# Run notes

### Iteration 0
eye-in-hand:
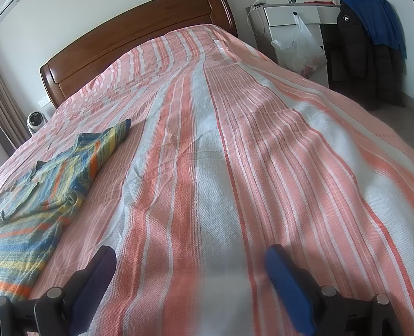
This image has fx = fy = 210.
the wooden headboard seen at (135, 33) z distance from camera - 137.0cm
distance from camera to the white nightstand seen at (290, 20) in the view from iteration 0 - 106.9cm
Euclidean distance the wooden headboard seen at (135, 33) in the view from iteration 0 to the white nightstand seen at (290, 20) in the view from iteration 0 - 113.9cm

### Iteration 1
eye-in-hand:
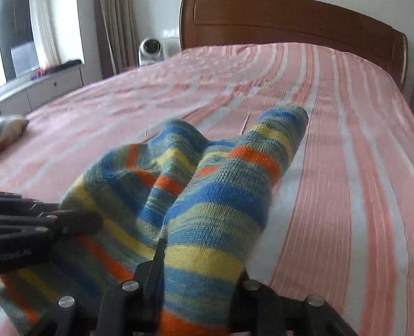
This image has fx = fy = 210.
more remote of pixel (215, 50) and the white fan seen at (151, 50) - the white fan seen at (151, 50)
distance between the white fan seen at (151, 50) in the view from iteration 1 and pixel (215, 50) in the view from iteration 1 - 74.1cm
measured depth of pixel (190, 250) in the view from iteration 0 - 10.9cm
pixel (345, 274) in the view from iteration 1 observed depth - 16.6cm
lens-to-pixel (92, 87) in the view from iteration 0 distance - 143.9cm
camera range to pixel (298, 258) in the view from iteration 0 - 9.0cm
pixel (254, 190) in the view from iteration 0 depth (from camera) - 12.8cm
